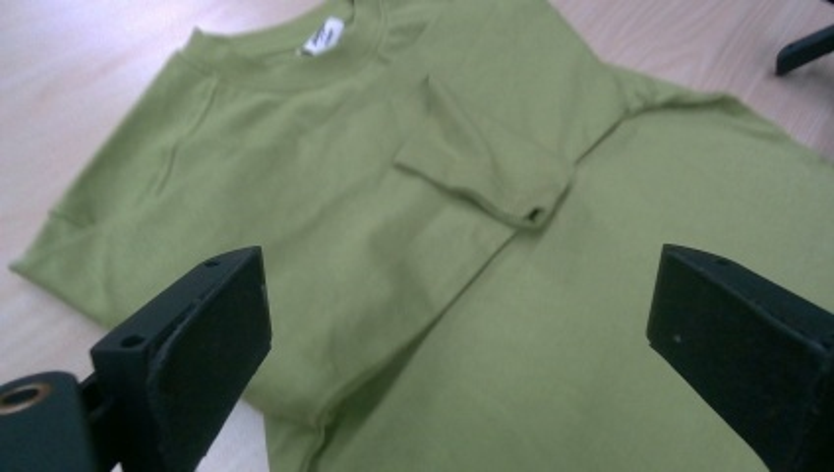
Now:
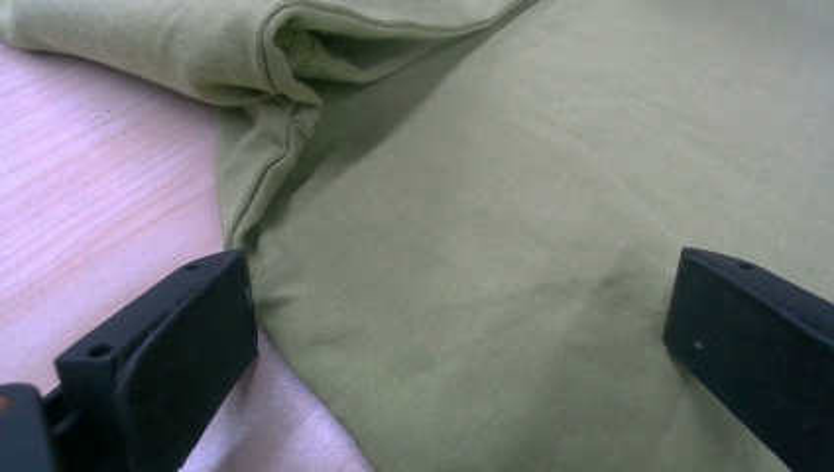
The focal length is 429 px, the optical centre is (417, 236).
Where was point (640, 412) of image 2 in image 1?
out of view
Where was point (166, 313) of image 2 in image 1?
on the gripper
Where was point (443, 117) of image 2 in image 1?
[415, 378]
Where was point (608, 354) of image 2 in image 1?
out of view
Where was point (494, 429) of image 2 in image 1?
out of view
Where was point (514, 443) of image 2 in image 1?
out of view
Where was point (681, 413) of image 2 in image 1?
out of view
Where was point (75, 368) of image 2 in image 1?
on the gripper
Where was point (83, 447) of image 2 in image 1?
on the gripper
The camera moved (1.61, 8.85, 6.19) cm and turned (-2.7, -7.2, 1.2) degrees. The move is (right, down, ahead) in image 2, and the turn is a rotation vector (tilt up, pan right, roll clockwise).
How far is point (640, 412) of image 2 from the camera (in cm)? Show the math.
Same point in image 1: out of view, so can't triangulate
Depth ~ 9.1 cm
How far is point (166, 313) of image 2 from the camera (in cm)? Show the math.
Same point in image 1: it moves with the camera, so can't triangulate
Depth ~ 6.2 cm
